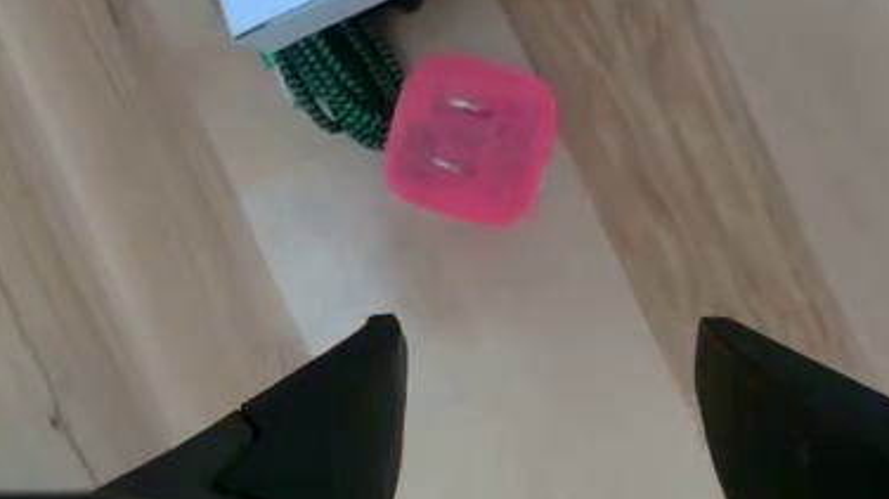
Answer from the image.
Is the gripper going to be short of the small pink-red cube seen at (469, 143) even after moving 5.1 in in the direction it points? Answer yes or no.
No
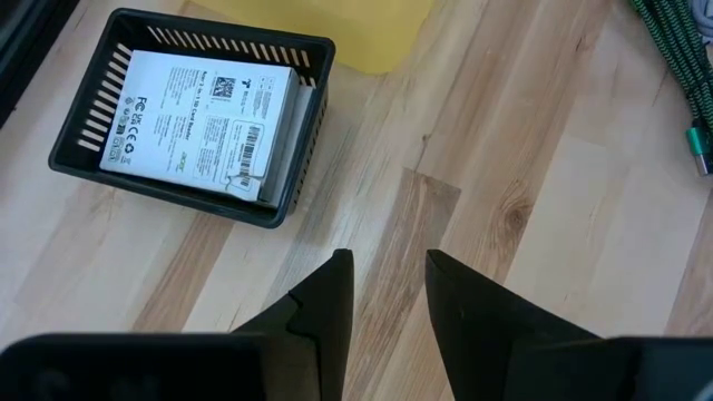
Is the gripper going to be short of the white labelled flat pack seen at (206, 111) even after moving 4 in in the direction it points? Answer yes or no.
Yes
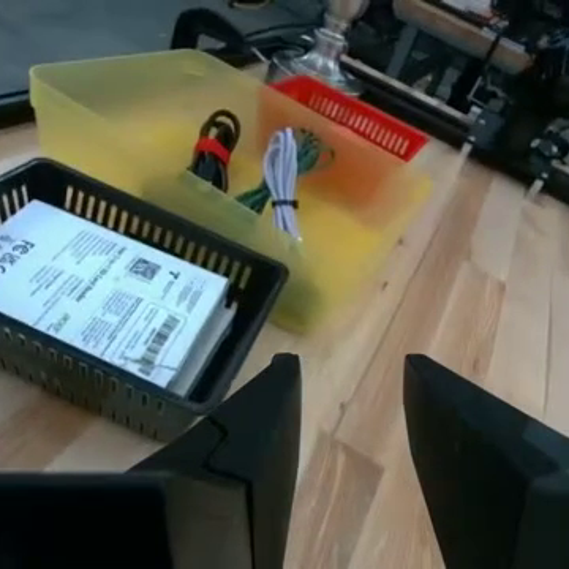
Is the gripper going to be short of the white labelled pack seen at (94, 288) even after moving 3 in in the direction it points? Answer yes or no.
Yes
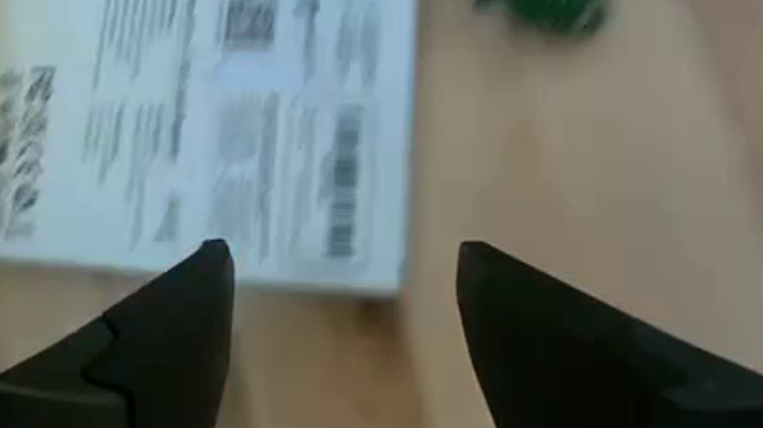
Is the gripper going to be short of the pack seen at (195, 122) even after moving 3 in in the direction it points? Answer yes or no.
No
